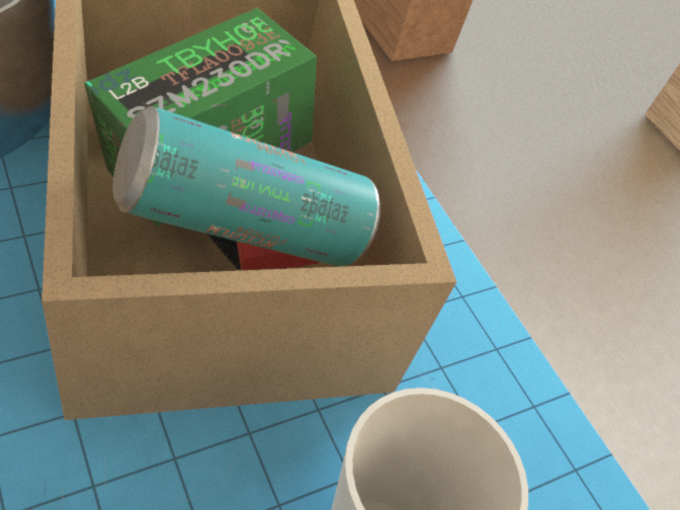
| camera depth of the can at (x=243, y=189) (cm) | 35 |
| real distance the spot at pixel (x=117, y=120) to the can at (x=243, y=189) (cm) | 10 |
| closest between the spot at pixel (x=117, y=120) and the spot at pixel (x=493, y=92) | spot at pixel (x=117, y=120) |
| depth order the spot at pixel (x=102, y=67) vs the spot at pixel (x=500, y=424) - farther | spot at pixel (x=102, y=67) |
| more distant of the spot at pixel (x=317, y=460) / the spot at pixel (x=333, y=152) | spot at pixel (x=333, y=152) |
| the spot at pixel (x=257, y=166) depth (from camera) (cm) | 36 |
